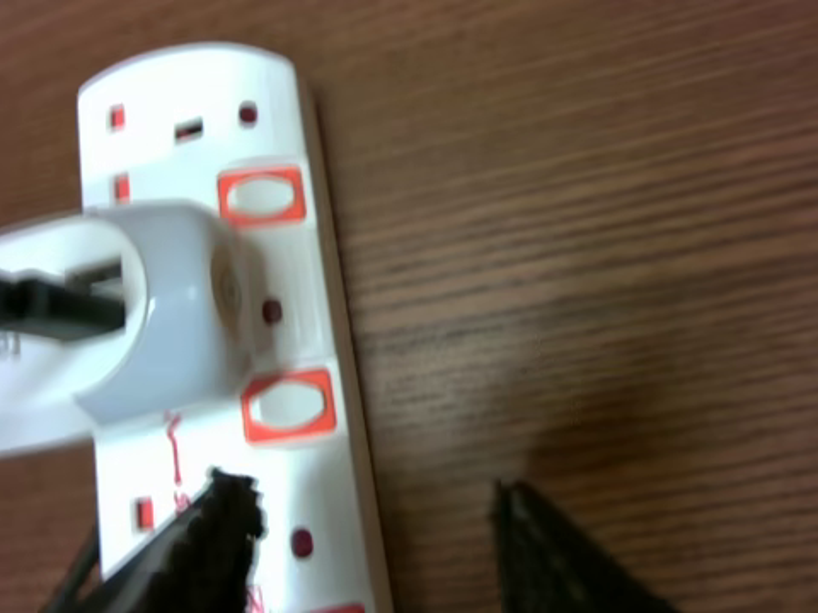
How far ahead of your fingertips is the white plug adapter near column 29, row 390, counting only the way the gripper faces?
approx. 1.8 centimetres

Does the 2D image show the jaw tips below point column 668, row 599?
no

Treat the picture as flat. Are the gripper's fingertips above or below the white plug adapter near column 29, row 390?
below

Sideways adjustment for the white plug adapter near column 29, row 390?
left 7.0 centimetres

